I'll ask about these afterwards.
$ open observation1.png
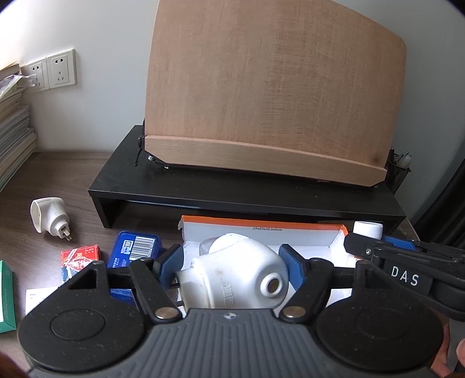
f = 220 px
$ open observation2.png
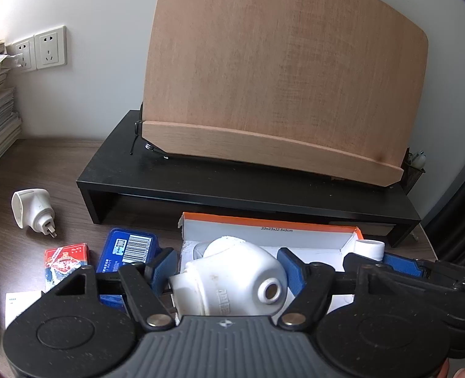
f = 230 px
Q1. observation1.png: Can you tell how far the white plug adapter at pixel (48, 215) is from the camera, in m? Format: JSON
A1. {"result_m": 0.229}

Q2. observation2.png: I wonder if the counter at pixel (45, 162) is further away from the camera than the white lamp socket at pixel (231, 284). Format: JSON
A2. {"result": true}

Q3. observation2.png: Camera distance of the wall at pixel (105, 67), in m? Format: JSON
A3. {"result_m": 0.322}

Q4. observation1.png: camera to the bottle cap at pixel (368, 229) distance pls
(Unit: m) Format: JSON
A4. {"result_m": 0.161}

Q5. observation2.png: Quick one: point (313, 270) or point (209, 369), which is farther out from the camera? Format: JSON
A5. {"result": "point (313, 270)"}

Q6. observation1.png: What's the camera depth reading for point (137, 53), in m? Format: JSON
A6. {"result_m": 0.305}

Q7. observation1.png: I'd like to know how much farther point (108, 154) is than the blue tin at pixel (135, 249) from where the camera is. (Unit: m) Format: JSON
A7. {"result_m": 0.186}

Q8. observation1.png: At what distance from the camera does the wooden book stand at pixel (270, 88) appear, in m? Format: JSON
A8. {"result_m": 0.250}

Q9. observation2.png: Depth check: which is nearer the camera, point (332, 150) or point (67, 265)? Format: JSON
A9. {"result": "point (67, 265)"}

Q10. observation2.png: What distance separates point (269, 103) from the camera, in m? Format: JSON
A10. {"result_m": 0.254}

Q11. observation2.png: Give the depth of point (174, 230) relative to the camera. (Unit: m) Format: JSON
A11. {"result_m": 0.283}

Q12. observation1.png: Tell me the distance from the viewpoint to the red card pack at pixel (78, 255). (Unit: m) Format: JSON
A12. {"result_m": 0.224}

